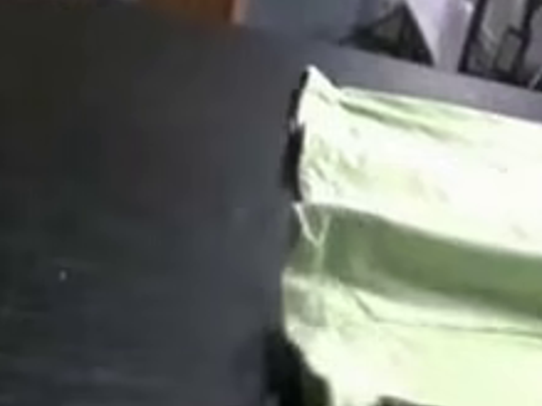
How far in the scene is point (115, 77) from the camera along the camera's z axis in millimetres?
453

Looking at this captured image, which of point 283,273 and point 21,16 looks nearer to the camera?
point 283,273

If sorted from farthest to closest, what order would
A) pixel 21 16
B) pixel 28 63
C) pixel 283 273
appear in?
pixel 21 16 → pixel 28 63 → pixel 283 273

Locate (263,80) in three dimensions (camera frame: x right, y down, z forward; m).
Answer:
(-0.004, -0.074, 0.496)

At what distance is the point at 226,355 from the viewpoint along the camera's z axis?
0.829 feet

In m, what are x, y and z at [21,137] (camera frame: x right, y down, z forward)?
(-0.110, -0.029, 0.363)

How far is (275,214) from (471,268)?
90 millimetres

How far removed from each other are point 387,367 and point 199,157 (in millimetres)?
155

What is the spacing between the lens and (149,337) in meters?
0.252

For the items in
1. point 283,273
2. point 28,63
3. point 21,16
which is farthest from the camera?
point 21,16

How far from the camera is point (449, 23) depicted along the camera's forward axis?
3.324 metres

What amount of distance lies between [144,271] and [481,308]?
12.1 cm

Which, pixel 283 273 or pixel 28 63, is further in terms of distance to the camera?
pixel 28 63

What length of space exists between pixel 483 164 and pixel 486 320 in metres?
0.155

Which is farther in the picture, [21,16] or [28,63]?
[21,16]

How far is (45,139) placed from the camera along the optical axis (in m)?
0.365

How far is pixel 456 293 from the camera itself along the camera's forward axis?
0.963 ft

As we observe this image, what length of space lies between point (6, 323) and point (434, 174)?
8.87 inches

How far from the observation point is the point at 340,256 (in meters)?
0.294

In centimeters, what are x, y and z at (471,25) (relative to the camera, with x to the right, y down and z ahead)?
(81.0, -71.1, 327.9)

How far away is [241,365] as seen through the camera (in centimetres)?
25.0

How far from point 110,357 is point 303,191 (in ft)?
0.483

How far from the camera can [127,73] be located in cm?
46.1
